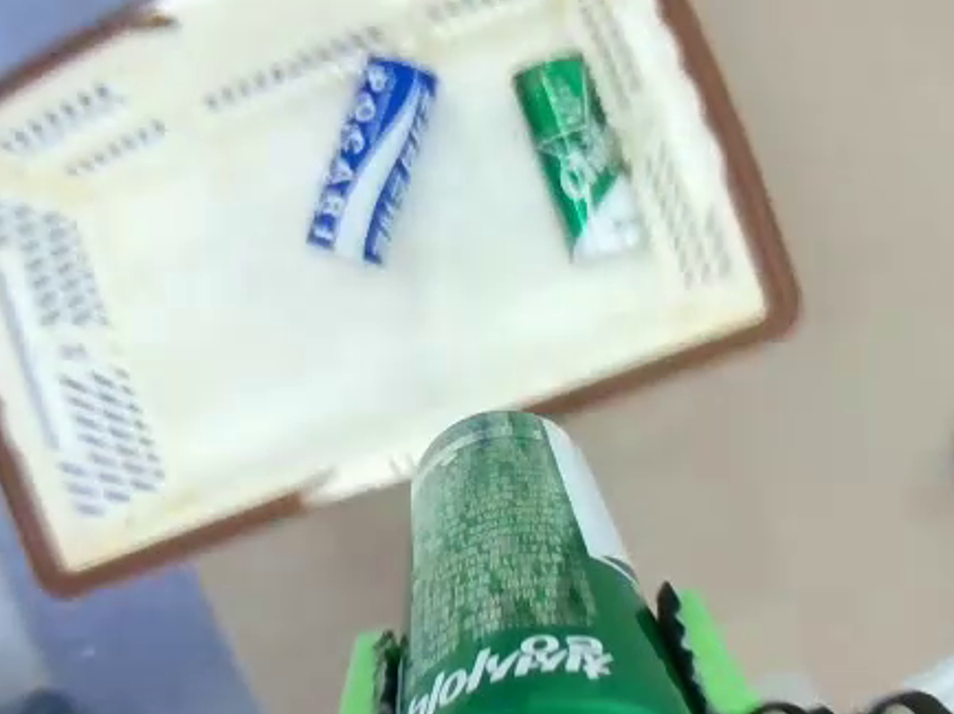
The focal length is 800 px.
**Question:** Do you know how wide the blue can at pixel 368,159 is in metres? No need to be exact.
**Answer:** 0.05 metres.

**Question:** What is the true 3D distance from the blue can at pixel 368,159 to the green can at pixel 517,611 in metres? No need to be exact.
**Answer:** 0.40 metres.

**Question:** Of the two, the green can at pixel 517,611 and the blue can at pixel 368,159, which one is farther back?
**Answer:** The blue can.

